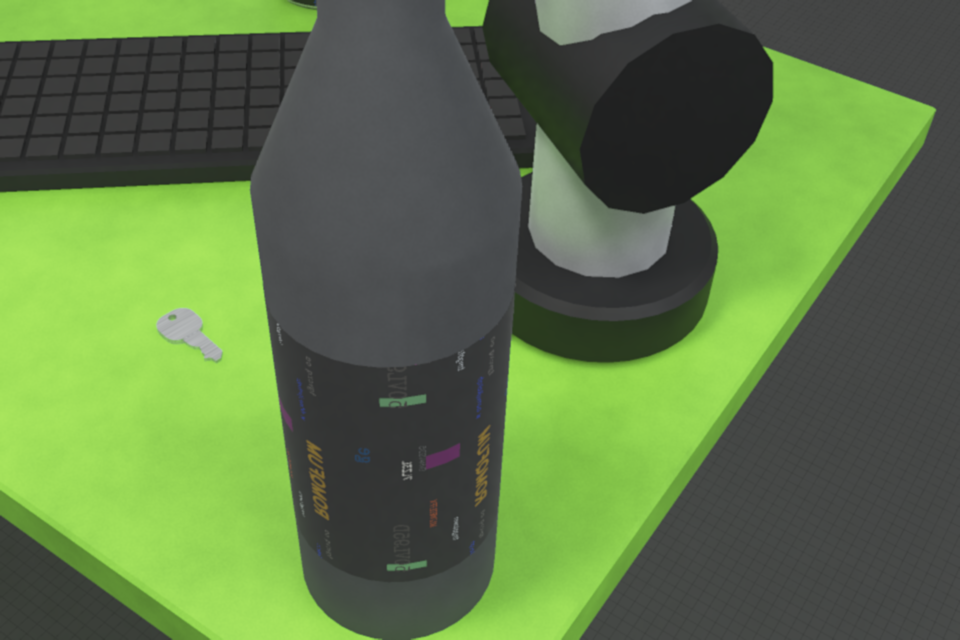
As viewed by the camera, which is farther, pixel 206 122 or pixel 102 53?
pixel 102 53

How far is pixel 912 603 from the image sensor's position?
1.456 metres

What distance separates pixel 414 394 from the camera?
13.04 inches

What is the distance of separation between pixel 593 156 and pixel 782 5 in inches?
88.06

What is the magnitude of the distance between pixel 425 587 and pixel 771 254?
279mm

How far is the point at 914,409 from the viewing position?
168.7cm

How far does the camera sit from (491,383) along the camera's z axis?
35.2cm

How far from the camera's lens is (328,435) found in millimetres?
350

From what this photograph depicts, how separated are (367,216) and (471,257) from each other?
0.101 feet

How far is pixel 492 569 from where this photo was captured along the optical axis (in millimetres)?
446

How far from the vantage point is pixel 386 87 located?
27.9 cm

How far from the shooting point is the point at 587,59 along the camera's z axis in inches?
17.04

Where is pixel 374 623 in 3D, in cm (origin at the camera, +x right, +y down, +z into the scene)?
(-3.8, 11.1, 42.0)

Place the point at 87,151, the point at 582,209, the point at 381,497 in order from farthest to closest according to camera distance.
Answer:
1. the point at 87,151
2. the point at 582,209
3. the point at 381,497

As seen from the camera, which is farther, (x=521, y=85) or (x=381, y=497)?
(x=521, y=85)

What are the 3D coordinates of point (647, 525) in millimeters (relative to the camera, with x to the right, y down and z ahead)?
(70, 86, 481)

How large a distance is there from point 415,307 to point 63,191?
0.367 metres

